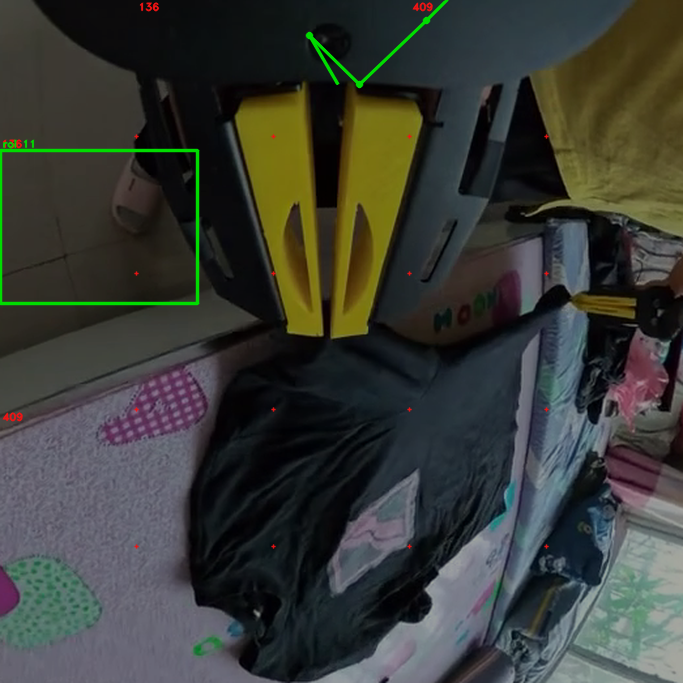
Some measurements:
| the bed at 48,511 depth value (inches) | 8.9 |
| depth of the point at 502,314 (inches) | 24.8 |
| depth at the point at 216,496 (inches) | 12.7 |
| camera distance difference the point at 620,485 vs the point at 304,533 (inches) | 55.5 |
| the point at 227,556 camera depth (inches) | 13.3 |
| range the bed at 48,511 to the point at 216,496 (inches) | 6.1 |
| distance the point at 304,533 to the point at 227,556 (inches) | 4.0 |
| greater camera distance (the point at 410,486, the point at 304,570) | point at 410,486 |
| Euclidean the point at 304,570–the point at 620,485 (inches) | 92.4 |
